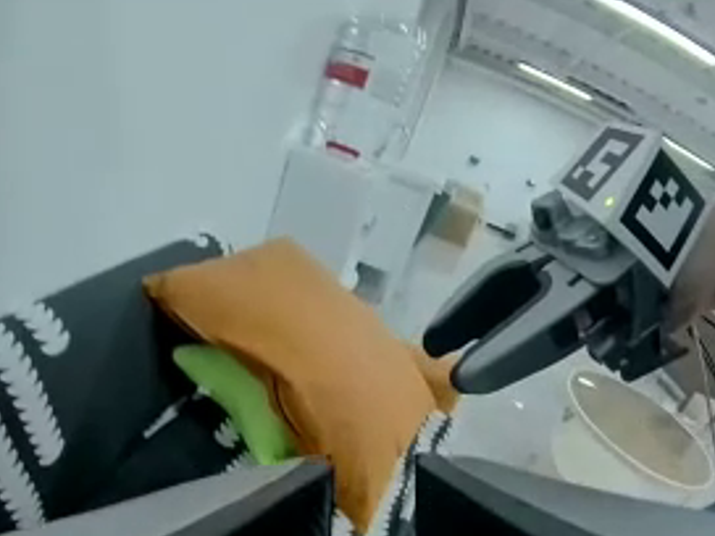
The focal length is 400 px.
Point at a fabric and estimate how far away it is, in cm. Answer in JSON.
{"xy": [348, 387], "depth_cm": 60.0}
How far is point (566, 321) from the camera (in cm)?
21.7
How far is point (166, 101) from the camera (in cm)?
56.5
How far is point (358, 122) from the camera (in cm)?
127.4
